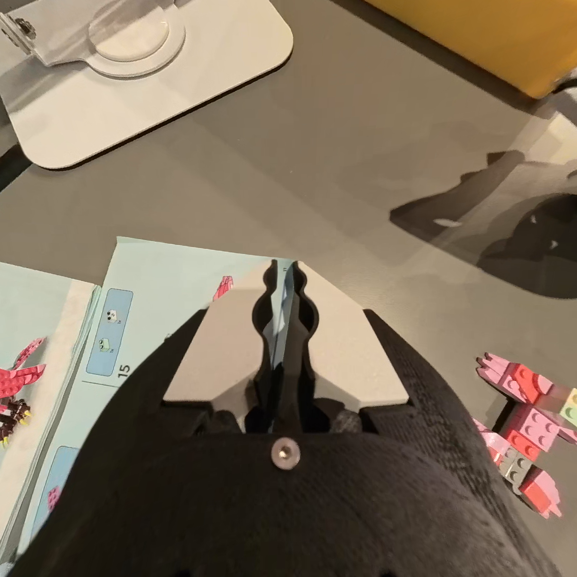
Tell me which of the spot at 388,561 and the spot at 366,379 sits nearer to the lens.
the spot at 388,561
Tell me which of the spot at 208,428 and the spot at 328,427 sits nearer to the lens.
the spot at 208,428
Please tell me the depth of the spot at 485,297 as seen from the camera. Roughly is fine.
6in
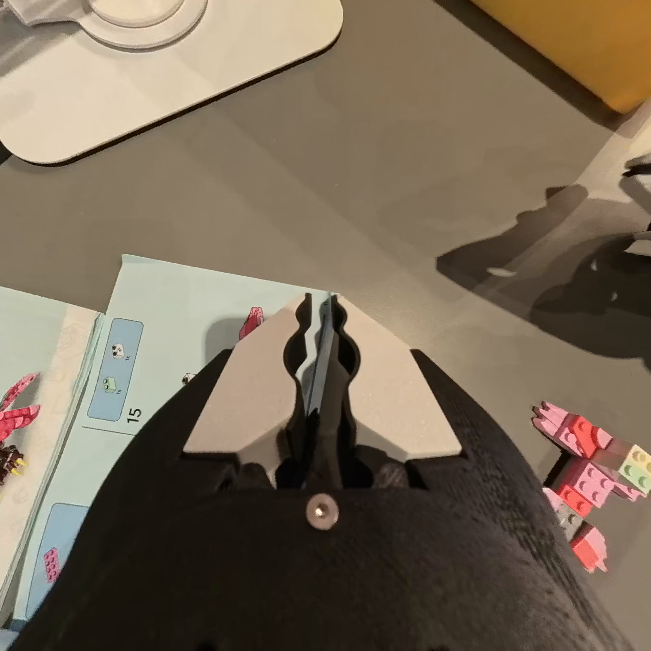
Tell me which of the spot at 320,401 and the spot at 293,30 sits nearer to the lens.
the spot at 320,401
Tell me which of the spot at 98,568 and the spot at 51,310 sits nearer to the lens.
the spot at 98,568
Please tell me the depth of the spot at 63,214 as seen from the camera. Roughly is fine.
6in
